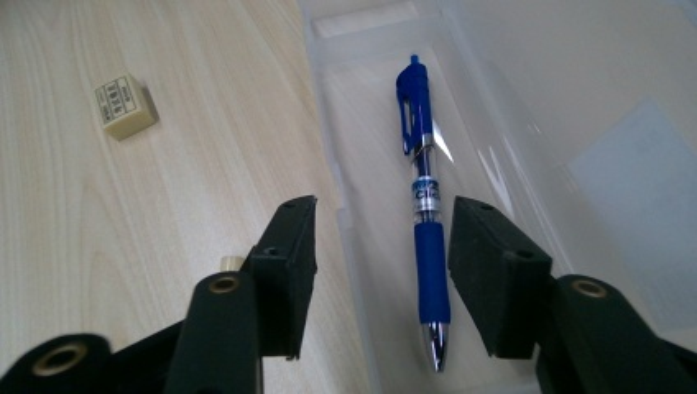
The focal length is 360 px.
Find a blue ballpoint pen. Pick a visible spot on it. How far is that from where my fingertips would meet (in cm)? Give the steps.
Where the fingertips would meet: pixel (376, 217), depth ≈ 11.2 cm
Blue ballpoint pen: pixel (413, 79), depth ≈ 17.5 cm
Ahead = object depth - fingertip depth = 17.5 - 11.2 = 6.3 cm
Right of the fingertips ≈ 2.3 cm
Down from the fingertips ≈ -6.4 cm
Straight-line distance = √(ahead² + right² + down²) = √(6.3² + 2.3² + (-6.4)²) = 9.3 cm
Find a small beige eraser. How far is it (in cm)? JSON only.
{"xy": [127, 115], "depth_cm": 18.4}
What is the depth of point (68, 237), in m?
0.171
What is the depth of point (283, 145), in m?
0.181
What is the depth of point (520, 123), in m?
0.172
